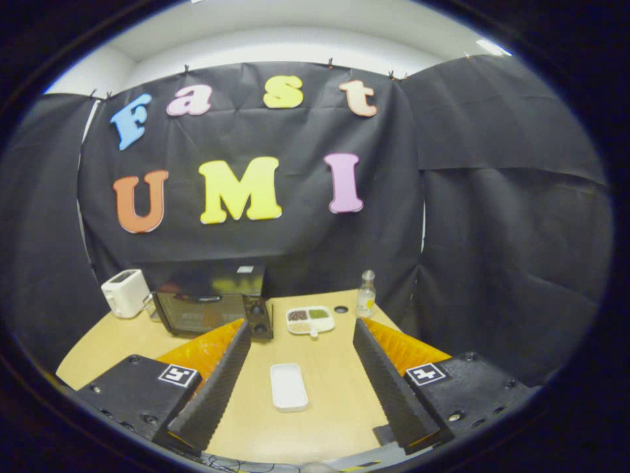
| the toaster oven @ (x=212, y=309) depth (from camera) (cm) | 50 |
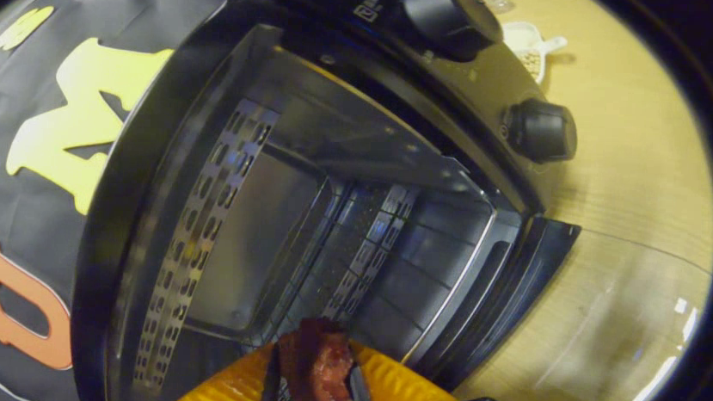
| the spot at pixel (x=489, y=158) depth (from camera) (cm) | 11 |
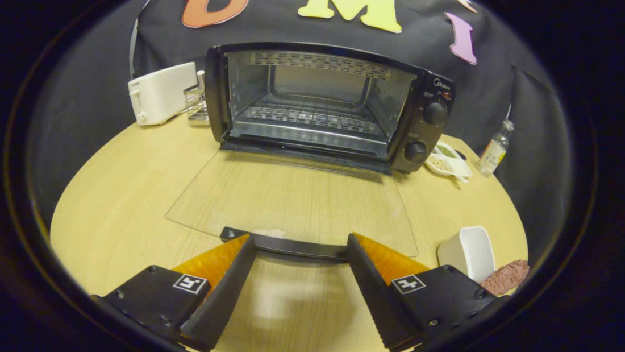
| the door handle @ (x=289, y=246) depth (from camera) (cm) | 15 |
